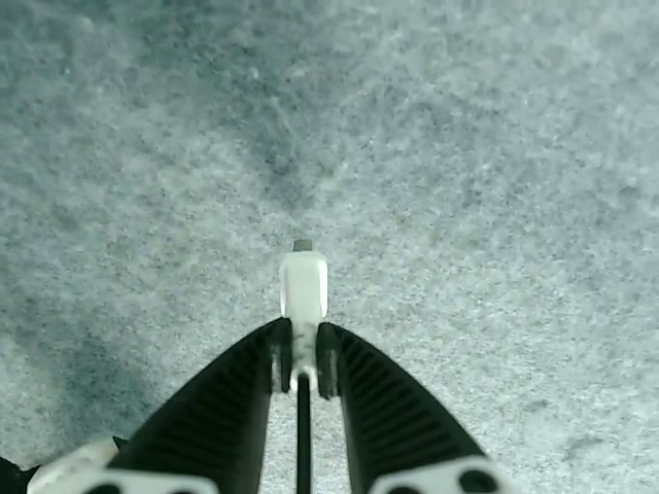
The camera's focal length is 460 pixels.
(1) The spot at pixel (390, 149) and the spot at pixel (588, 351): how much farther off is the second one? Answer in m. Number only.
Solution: 0.039
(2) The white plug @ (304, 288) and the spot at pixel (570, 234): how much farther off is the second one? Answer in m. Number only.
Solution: 0.049
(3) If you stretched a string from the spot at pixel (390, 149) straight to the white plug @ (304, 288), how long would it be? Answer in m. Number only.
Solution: 0.066
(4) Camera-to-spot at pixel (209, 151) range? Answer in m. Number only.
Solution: 0.168
